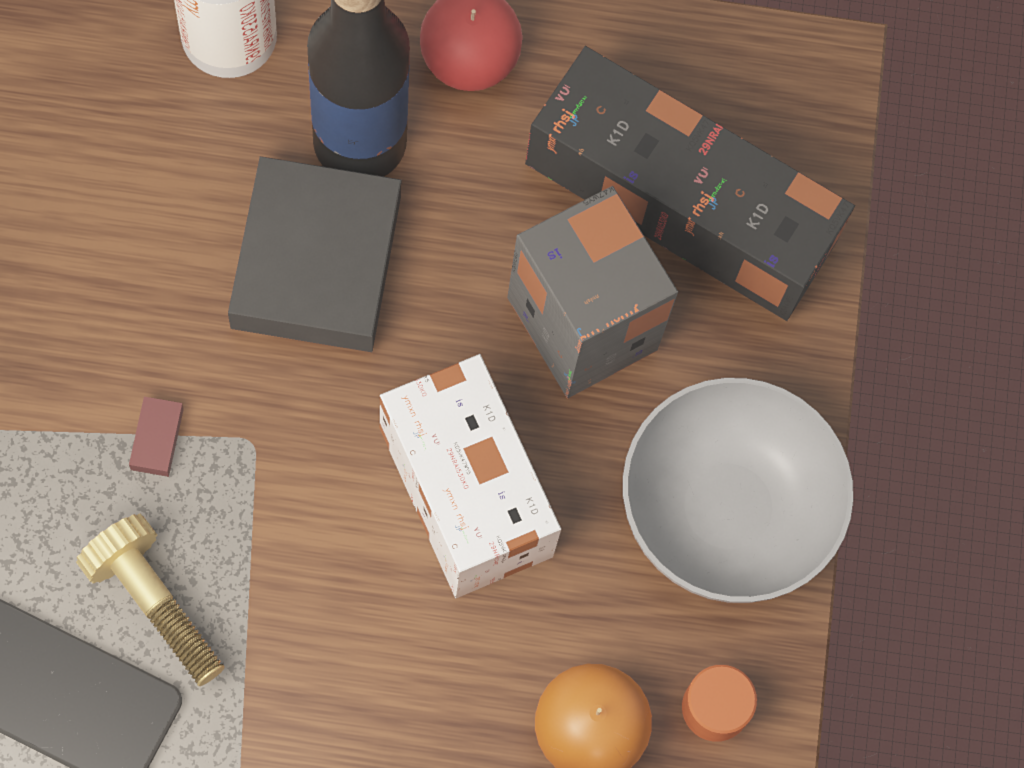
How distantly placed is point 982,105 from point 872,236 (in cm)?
17.7

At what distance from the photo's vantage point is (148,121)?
1568 millimetres

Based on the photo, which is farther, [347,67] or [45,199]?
[45,199]

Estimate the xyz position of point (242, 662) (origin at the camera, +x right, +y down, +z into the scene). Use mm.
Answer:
(-161, 166, 1467)

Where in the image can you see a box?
(468,476)

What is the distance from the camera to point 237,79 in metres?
1.580

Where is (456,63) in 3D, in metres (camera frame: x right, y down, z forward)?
(-0.035, -0.200, 1.539)

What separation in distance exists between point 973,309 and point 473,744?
1.000 meters

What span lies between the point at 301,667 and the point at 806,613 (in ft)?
1.007

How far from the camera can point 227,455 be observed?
4.937 feet

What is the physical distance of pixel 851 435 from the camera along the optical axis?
7.417 feet

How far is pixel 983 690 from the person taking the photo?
2196 millimetres

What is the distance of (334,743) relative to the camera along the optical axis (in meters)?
1.456

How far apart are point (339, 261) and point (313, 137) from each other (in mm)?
91

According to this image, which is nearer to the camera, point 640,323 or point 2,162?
point 640,323

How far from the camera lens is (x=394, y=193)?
60.15 inches

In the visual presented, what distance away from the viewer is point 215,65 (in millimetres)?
1564
